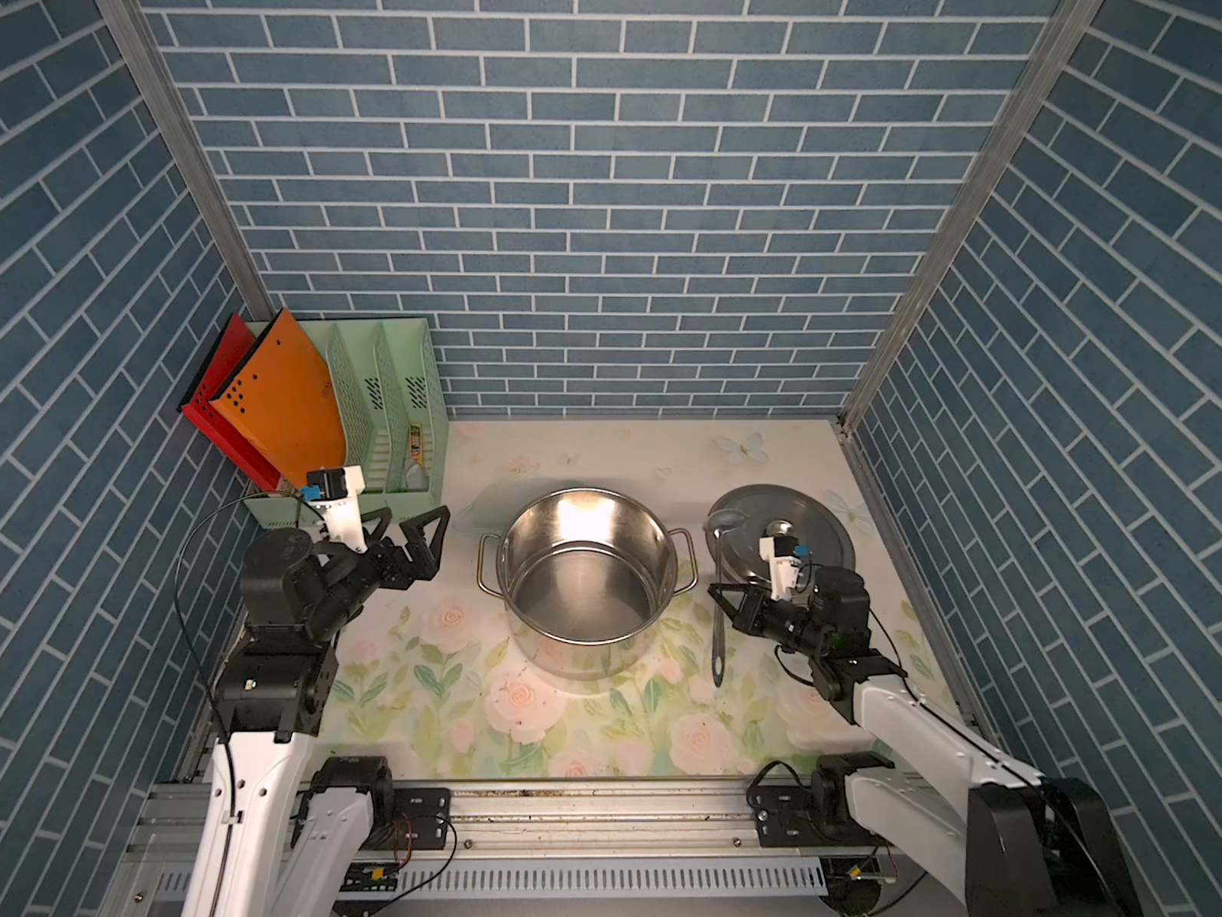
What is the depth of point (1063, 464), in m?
0.742
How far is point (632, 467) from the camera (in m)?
1.147
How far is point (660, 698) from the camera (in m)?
0.856
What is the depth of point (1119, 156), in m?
0.671
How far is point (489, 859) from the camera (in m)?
0.725
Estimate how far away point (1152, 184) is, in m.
0.632
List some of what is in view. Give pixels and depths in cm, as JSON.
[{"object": "red folder", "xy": [237, 338], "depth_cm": 91.7}]
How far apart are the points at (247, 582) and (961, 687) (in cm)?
105.2
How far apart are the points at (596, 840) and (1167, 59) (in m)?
1.143
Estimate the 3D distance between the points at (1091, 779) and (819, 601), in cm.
42.2
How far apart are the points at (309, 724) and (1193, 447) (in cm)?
91.7
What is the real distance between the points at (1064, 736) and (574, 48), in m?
1.120
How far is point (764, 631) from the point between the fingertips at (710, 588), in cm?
11.1
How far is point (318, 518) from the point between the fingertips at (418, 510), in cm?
13.7
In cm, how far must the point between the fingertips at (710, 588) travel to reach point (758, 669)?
16.1
